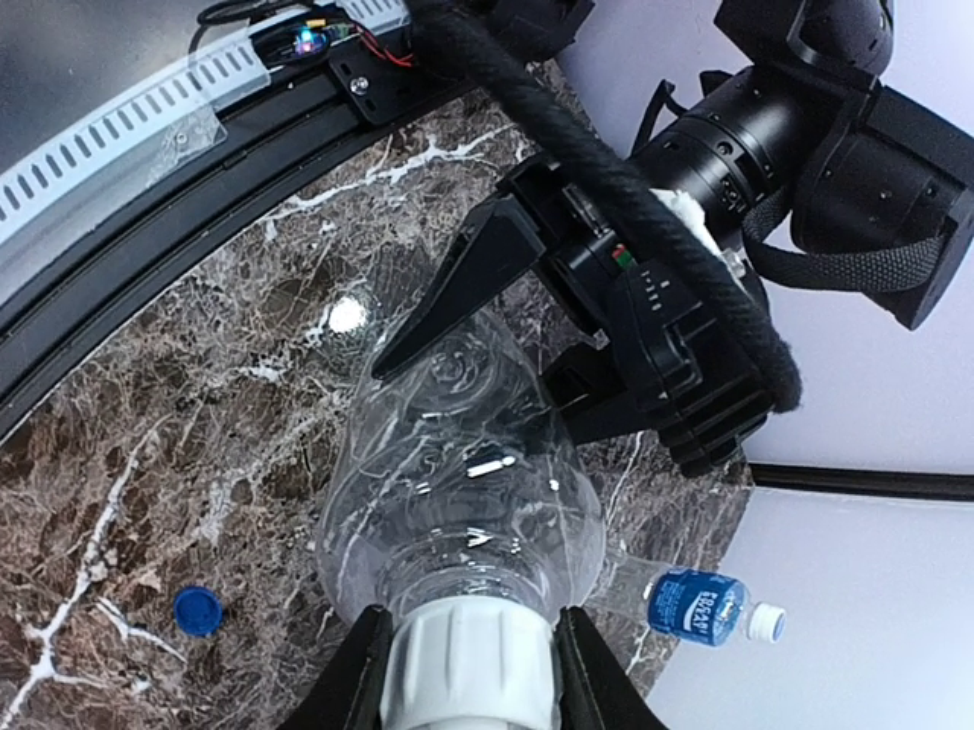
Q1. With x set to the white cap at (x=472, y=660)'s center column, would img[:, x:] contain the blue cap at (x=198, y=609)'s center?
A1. no

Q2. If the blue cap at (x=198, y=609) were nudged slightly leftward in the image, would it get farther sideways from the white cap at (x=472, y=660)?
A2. yes

